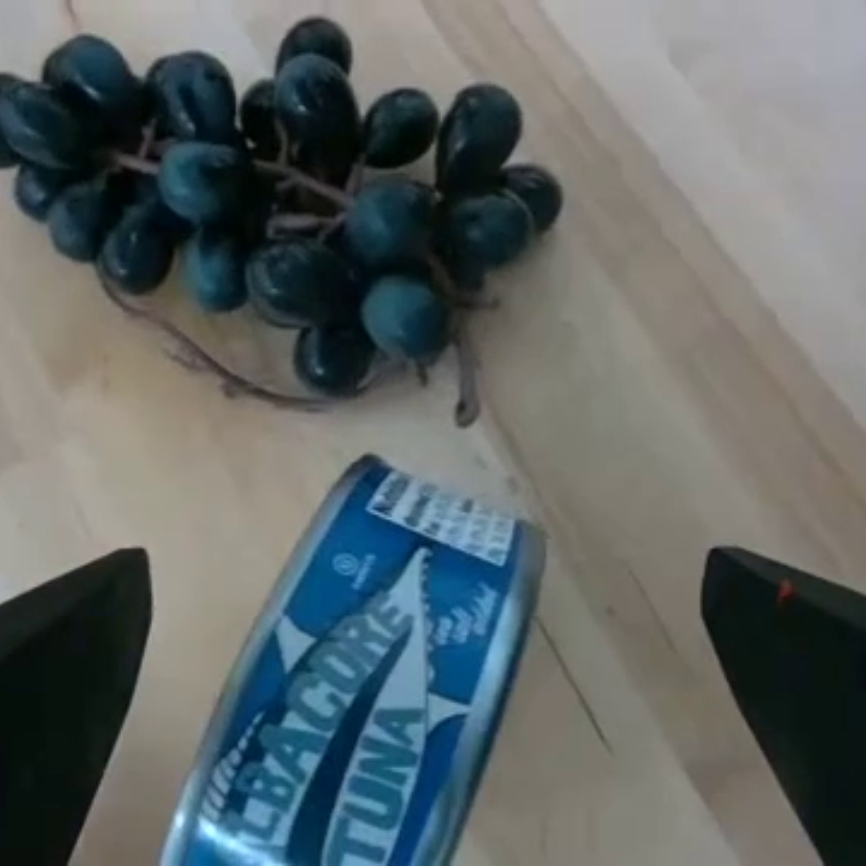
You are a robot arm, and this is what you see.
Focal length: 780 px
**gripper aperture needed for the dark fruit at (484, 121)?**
1.7 cm

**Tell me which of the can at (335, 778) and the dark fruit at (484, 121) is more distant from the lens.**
The dark fruit

